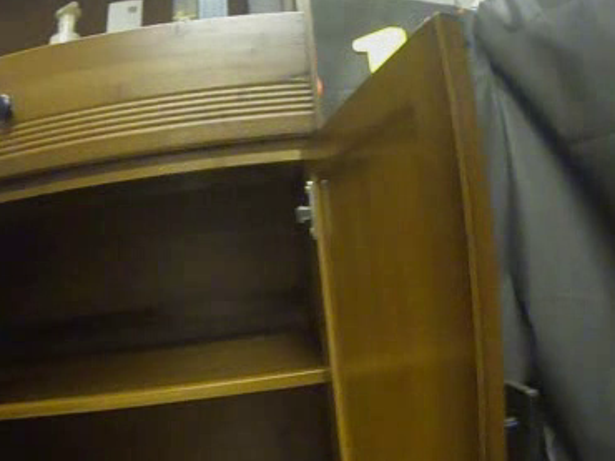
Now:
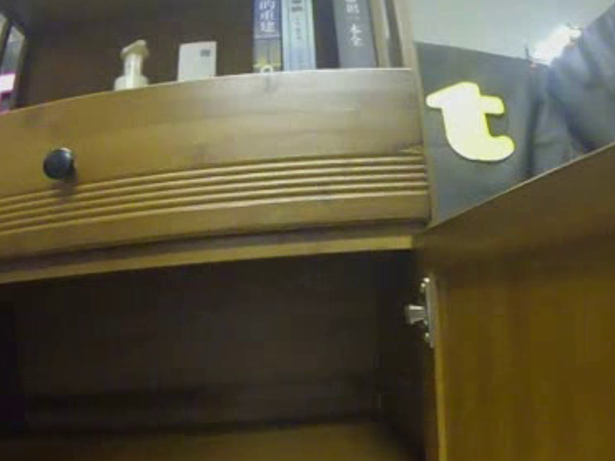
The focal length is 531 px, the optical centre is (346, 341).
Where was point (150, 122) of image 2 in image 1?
[77, 68]
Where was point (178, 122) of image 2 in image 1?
[101, 66]
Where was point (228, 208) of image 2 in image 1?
[141, 134]
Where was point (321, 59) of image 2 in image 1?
[232, 8]
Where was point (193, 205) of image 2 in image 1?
[112, 133]
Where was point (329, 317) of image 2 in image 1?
[250, 242]
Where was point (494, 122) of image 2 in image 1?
hidden
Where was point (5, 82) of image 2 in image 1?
out of view
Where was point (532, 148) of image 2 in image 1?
hidden
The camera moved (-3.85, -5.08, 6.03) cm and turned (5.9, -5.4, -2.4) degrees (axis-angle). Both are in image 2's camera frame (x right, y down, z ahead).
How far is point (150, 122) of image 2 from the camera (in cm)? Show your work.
Match in image 1: (77, 68)
Lens distortion: too large to triangulate
Depth ≈ 33.8 cm
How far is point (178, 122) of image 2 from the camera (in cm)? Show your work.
Match in image 1: (101, 66)
Lens distortion: too large to triangulate
Depth ≈ 34.0 cm
